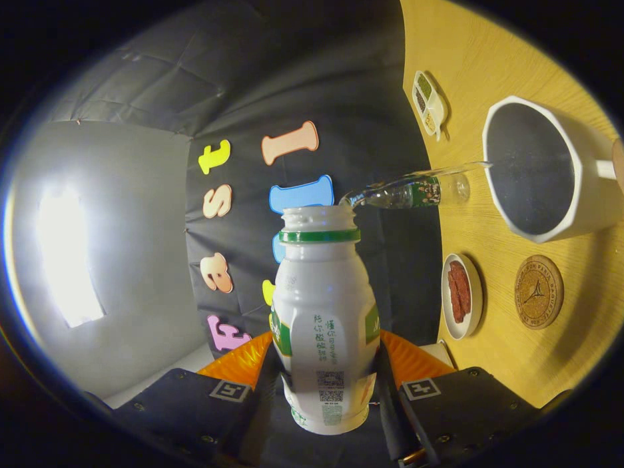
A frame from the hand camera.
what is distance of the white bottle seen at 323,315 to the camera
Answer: 8.4 cm.
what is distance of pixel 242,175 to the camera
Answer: 90.3 cm.
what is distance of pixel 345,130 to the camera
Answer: 71.6 cm.
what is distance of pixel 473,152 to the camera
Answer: 25.4 cm.
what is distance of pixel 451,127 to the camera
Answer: 31.3 cm.
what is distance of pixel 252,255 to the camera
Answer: 89.1 cm.
